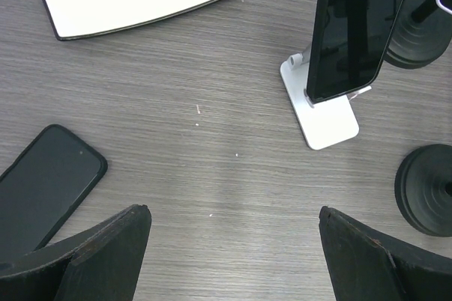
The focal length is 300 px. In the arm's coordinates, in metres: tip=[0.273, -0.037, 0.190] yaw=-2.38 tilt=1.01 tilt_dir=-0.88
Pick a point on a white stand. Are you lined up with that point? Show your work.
White stand: at (327, 122)
Going straight down, the gripper lands at: (216, 214)
Gap right in the picture: about 0.125 m
Gap up in the picture: about 0.105 m
Picture right, in the arm's axes = (cos(yaw), sin(yaw)) = (cos(-2.38), sin(-2.38)) = (-0.724, -0.690)
Picture up, in the arm's axes = (-sin(yaw), cos(yaw)) = (0.690, -0.724)
Move = gap right * picture right + gap up * picture up = 0.125 * (-0.724, -0.690) + 0.105 * (0.690, -0.724) = (-0.018, -0.162) m
Goal = tip + move = (0.273, -0.037) + (-0.018, -0.162) = (0.255, -0.199) m
Length of the move = sqrt((-0.018)^2 + (-0.162)^2) = 0.163 m
Lined up (within 0.02 m)? 0.163 >= 0.02, so no
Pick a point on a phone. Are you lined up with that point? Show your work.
Phone: at (58, 168)
Going straight down, the gripper lands at: (216, 214)
Gap right in the picture: about -0.162 m
Gap up in the picture: about 0.046 m
Picture right, in the arm's axes = (cos(yaw), sin(yaw)) = (cos(-2.38), sin(-2.38)) = (-0.724, -0.690)
Picture up, in the arm's axes = (-sin(yaw), cos(yaw)) = (0.690, -0.724)
Move = gap right * picture right + gap up * picture up = -0.162 * (-0.724, -0.690) + 0.046 * (0.690, -0.724) = (0.149, 0.078) m
Goal = tip + move = (0.273, -0.037) + (0.149, 0.078) = (0.422, 0.041) m
Length of the move = sqrt(0.149^2 + 0.078^2) = 0.168 m
Lined up (within 0.02 m)? 0.168 >= 0.02, so no
